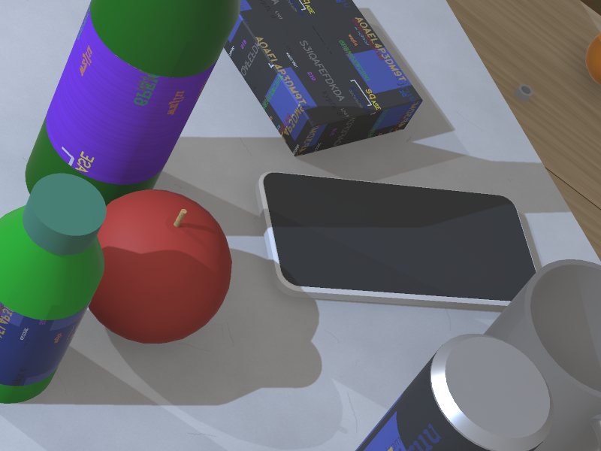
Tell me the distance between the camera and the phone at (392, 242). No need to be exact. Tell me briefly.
802 mm from the camera.
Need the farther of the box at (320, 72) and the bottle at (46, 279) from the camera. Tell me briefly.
The box is deeper.
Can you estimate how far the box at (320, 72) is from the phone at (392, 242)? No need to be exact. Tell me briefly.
About 101 mm apart.
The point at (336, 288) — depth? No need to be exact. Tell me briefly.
It's 770 mm away.
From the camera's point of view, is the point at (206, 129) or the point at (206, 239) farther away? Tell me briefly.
The point at (206, 129), it's more distant.
